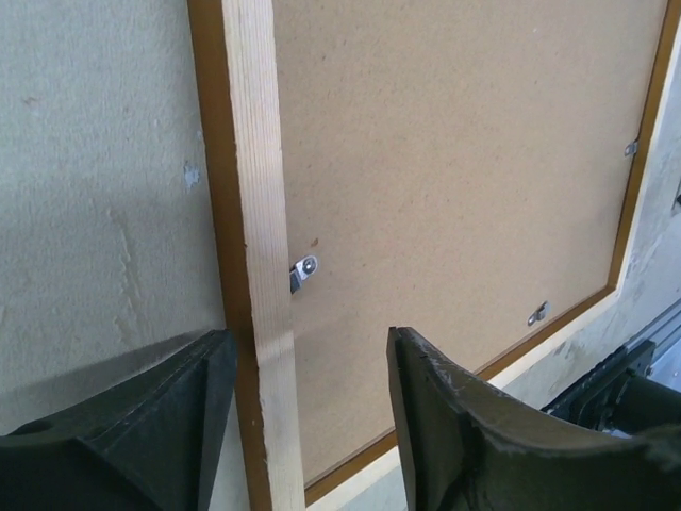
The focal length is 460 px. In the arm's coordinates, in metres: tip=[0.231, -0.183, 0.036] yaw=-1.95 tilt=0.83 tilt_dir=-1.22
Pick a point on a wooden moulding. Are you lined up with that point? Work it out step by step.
Wooden moulding: pixel (513, 362)
Going straight down, the gripper lands at: (291, 323)
Offset right in the image ≈ 0.175 m
Offset up in the image ≈ -0.084 m
Image right, in the arm's axes = (cos(yaw), sin(yaw)) = (cos(-1.95), sin(-1.95)) = (-0.370, -0.929)
Image up, in the arm's axes = (-sin(yaw), cos(yaw)) = (0.929, -0.370)
Move = offset right · image right + offset up · image up = 0.175 · (-0.370, -0.929) + (-0.084) · (0.929, -0.370) = (-0.143, -0.131) m
Goal = tip + move = (0.231, -0.183) + (-0.143, -0.131) = (0.088, -0.314) m
Length of the move = √((-0.143)² + (-0.131)²) = 0.194 m
Lined up (within 0.02 m)? 0.194 ≥ 0.02, so no
